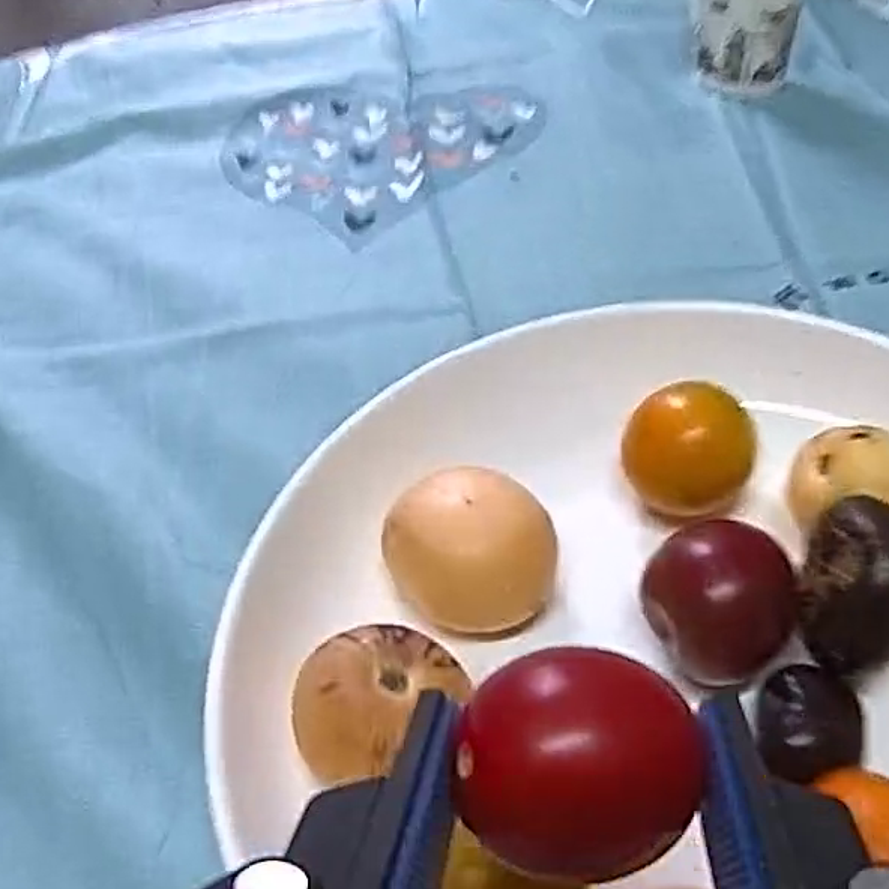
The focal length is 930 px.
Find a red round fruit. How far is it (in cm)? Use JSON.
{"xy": [580, 762], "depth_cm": 10.5}
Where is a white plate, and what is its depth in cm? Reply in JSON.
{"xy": [331, 485], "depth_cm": 24.0}
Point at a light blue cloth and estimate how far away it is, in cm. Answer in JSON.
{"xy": [48, 425], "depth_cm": 29.1}
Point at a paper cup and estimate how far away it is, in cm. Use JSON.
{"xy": [742, 15], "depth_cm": 44.7}
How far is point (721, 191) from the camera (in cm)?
40.7
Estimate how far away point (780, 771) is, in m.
0.20
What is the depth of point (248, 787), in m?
0.18
